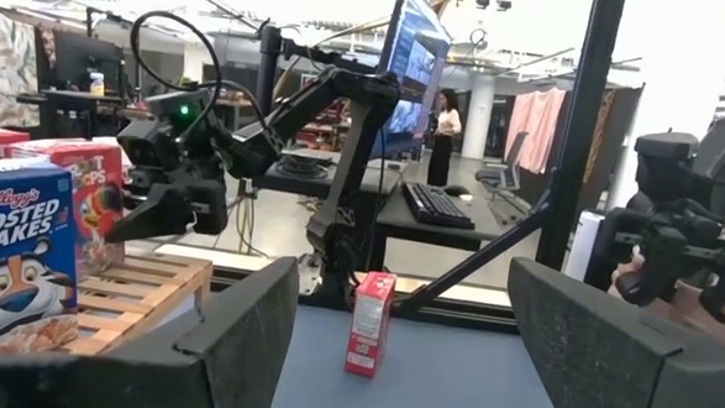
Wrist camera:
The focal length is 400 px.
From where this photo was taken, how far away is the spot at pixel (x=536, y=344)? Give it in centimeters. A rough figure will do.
9 cm

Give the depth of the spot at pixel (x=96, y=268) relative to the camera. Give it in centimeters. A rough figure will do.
38 cm

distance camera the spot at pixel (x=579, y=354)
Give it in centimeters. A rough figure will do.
8 cm

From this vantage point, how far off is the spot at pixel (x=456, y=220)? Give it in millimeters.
1081 mm

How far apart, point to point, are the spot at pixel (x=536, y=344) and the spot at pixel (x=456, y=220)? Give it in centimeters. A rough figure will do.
101 cm

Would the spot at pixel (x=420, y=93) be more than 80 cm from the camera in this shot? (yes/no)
yes

